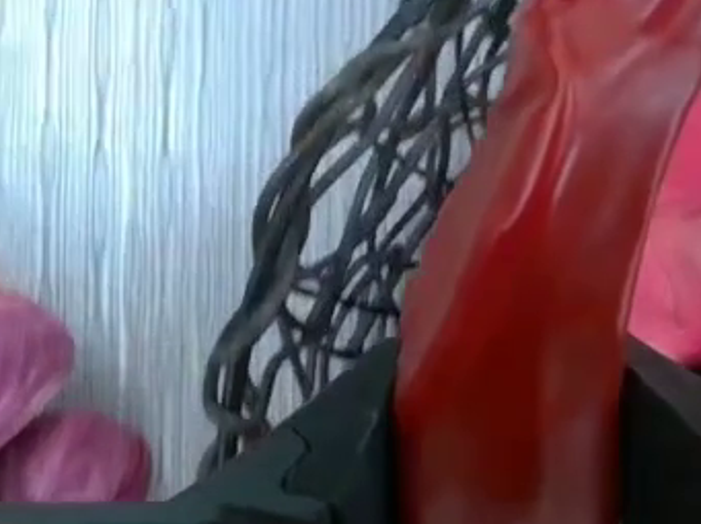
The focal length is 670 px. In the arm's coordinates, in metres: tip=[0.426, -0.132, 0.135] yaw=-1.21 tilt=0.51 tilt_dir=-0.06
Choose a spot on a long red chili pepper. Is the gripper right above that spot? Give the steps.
Long red chili pepper: pixel (519, 288)
Spot straight below the gripper: (486, 362)
Gap right in the image ≈ -0.005 m (measured in the arm's xy plane; from this camera angle, the point appears right of the landing spot)
Gap up in the image ≈ 0.010 m
Image right, in the arm's axes = (cos(yaw), sin(yaw)) = (cos(-1.21), sin(-1.21)) = (0.353, -0.936)
Image up, in the arm's axes = (-sin(yaw), cos(yaw)) = (0.936, 0.353)
Move = gap right × image right + gap up × image up = -0.005 × (0.353, -0.936) + 0.010 × (0.936, 0.353) = (0.008, 0.008) m
Goal = tip + move = (0.426, -0.132) + (0.008, 0.008) = (0.434, -0.124) m
Distance to move = √(0.008² + 0.008²) = 0.011 m
Lined up (within 0.02 m)? 0.011 < 0.02, so yes
